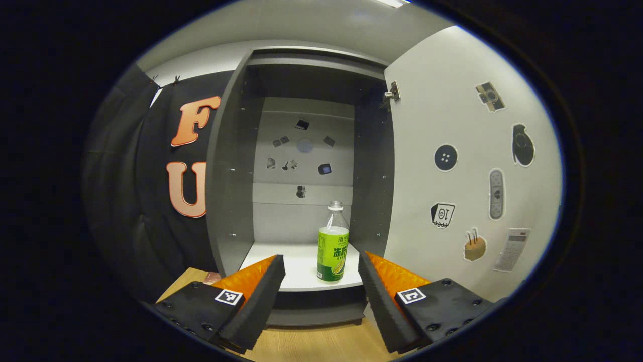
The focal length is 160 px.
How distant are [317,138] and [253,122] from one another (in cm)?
23.5

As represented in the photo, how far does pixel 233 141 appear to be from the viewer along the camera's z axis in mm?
295

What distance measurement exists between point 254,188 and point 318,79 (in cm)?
43.5

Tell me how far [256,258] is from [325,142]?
1.598 feet

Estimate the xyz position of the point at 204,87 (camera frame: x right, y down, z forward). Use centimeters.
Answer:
(-66.2, -61.5, 56.1)

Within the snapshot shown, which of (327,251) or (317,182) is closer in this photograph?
(327,251)

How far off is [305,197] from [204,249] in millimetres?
653

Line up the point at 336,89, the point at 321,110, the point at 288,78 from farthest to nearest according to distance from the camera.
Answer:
1. the point at 321,110
2. the point at 336,89
3. the point at 288,78

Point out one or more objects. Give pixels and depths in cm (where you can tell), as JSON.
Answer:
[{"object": "wooden table", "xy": [321, 344]}, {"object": "bottle", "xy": [332, 249], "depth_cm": 27.9}, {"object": "white cabinet shelf", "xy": [296, 266], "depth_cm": 35.8}, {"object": "door sticker", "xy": [442, 214], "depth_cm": 18.7}]

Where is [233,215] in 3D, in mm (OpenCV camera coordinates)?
(-200, 82, 318)

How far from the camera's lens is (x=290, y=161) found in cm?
53.5

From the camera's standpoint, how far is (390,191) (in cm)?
34.0

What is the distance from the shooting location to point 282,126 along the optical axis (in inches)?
20.89

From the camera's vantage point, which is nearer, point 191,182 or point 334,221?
point 334,221

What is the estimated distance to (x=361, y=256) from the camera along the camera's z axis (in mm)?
132

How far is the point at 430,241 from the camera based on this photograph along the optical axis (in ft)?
0.656

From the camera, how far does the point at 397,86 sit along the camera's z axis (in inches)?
11.03

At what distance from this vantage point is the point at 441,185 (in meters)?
0.197
